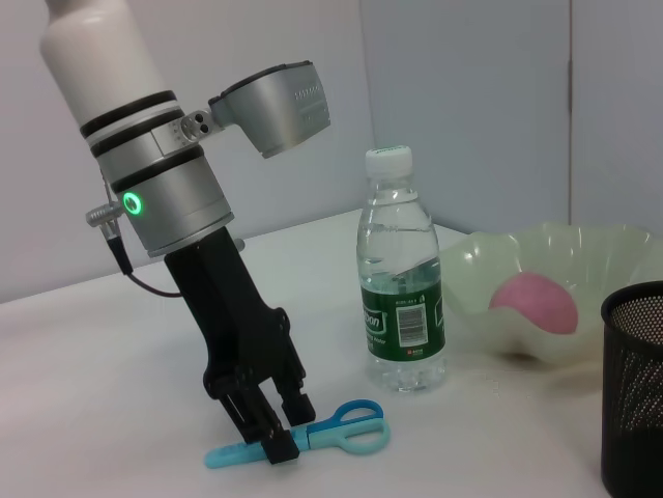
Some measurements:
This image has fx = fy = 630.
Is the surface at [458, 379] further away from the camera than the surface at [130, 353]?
no
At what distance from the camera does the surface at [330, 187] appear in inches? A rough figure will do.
38 in
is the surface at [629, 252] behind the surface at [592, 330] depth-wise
yes
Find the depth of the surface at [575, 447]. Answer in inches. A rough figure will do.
15 in
